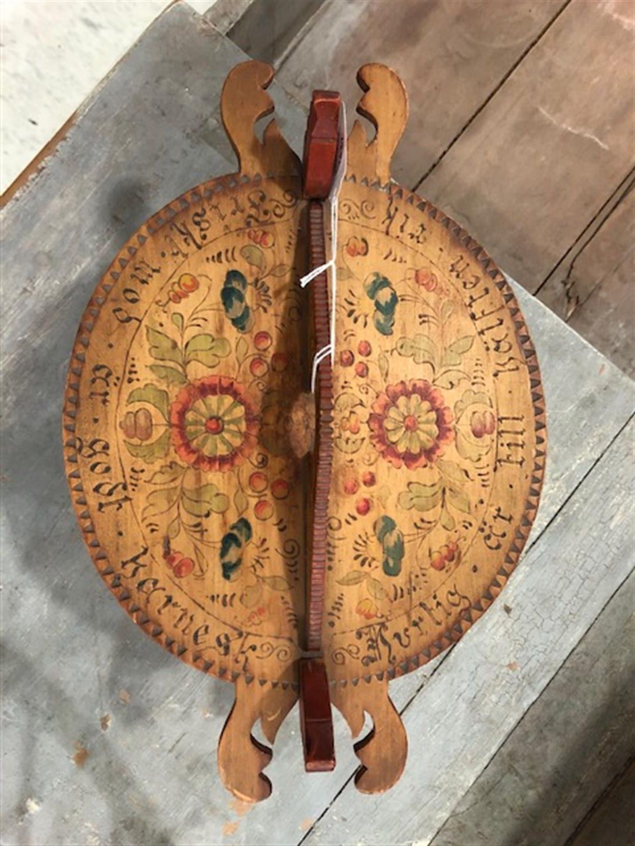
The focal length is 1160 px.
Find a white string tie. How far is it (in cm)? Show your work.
Pixel: (333, 258)
Opposite edges: (313, 392), (343, 103)
Span in pixels = √((343 − 313)² + (392 − 103)²) = 291 px
Actual span ≈ 15.0 cm
Depth = focal length × actual span ÷ span in pixels = 1160 × 15.0 ÷ 291 = 59.8 cm
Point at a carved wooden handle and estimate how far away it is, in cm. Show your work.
Pixel: (324, 432)
Opposite edges: (314, 766), (319, 91)
Span in pixels = √((319 − 314)² + (766 − 91)²) = 675 px
Actual span ≈ 34.1 cm
Depth = focal length × actual span ÷ span in pixels = 1160 × 34.1 ÷ 675 = 58.6 cm
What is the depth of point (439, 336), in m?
0.641
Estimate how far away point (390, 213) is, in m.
0.641
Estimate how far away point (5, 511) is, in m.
0.751
